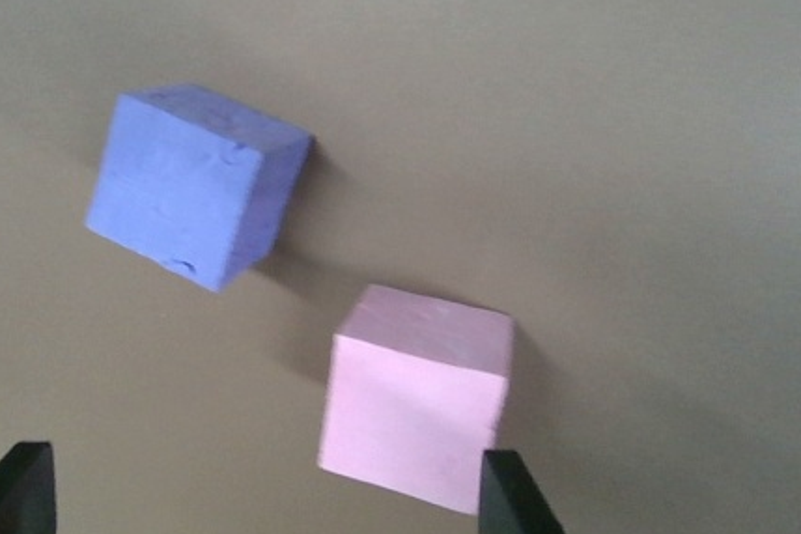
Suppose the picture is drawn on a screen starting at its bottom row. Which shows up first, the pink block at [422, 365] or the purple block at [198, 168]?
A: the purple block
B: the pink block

B

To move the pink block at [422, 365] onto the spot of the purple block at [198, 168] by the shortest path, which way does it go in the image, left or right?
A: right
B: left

B

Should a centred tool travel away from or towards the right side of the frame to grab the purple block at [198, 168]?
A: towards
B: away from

B

